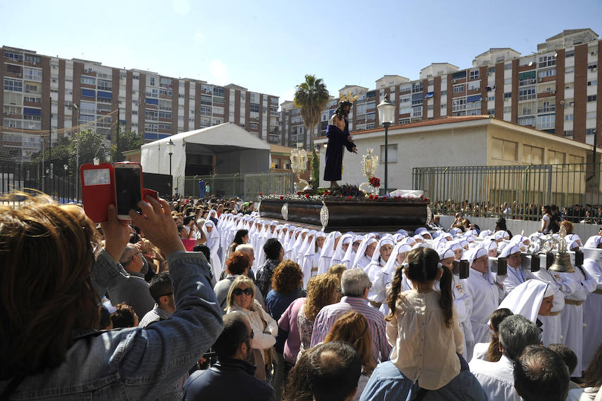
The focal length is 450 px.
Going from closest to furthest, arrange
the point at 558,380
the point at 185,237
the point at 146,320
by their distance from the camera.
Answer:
the point at 558,380
the point at 146,320
the point at 185,237

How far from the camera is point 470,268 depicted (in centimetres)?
553

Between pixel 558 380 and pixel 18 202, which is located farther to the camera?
pixel 558 380

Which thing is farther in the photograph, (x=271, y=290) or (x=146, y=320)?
(x=271, y=290)

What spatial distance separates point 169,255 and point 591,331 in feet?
21.1

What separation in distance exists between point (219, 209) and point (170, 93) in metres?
60.9

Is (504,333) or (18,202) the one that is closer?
(18,202)

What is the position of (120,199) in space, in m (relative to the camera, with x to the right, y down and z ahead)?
(-0.62, 0.00, 1.55)

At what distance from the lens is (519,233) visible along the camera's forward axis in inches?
553

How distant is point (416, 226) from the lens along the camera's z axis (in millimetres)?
11956

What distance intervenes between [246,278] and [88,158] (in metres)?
49.4

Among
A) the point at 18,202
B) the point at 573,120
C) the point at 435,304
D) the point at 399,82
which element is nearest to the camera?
the point at 18,202

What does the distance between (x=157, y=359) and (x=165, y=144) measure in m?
34.0

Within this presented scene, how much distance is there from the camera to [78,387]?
1.11 metres

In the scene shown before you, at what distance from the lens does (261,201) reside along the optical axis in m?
15.6

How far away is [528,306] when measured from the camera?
3.73 m

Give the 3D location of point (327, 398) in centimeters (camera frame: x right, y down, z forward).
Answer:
(12, 92, 209)

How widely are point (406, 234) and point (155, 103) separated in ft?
226

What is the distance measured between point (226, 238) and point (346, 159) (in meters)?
15.8

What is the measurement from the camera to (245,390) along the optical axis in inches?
96.5

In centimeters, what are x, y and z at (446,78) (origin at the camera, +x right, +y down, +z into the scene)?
(2087, -1749, 6549)

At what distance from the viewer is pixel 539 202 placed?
550 inches

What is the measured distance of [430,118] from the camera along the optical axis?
67.1 metres
